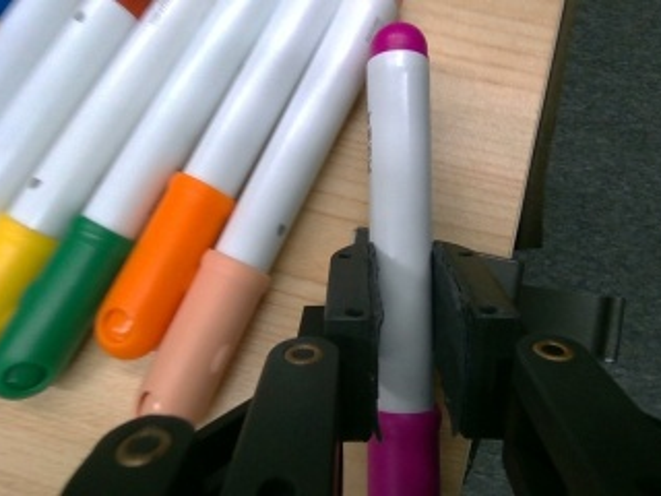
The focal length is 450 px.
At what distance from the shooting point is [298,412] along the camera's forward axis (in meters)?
0.058

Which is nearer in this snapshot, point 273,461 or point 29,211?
point 273,461

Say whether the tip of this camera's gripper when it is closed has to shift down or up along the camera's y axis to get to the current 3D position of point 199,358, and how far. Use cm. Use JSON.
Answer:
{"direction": "down", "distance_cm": 2.0}

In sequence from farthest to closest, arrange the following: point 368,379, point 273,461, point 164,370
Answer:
point 164,370, point 368,379, point 273,461

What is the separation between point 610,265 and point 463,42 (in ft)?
2.410

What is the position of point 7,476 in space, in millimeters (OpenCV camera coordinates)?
(-89, 63, 131)

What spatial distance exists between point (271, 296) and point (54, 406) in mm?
69

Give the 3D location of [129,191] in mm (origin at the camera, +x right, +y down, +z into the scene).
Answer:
(-51, -15, 119)

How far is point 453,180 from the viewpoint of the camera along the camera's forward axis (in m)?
0.124

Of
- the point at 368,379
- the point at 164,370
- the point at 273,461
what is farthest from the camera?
the point at 164,370

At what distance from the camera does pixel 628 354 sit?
0.694 meters

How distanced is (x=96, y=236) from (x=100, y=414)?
51 mm

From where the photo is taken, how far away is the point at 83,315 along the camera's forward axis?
11.9cm

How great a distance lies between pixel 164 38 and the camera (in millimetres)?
126

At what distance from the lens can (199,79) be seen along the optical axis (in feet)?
0.405

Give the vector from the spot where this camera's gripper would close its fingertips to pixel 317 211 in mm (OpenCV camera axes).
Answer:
(-21, -17, 17)

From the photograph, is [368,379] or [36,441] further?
[36,441]

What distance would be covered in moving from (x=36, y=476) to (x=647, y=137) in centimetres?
92.0

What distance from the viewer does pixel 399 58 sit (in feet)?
0.287

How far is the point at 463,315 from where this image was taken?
0.242 feet

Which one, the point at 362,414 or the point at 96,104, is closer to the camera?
the point at 362,414

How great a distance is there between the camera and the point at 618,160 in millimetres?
742

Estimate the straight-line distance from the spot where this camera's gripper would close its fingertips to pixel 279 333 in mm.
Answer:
38

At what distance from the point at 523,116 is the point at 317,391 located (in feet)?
0.336

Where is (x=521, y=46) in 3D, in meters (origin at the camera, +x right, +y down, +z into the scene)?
(0.056, -0.059, 0.127)

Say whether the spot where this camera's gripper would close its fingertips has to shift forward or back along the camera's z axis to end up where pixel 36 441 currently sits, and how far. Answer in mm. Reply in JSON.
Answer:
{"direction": "forward", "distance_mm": 20}

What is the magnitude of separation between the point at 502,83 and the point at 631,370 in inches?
29.76
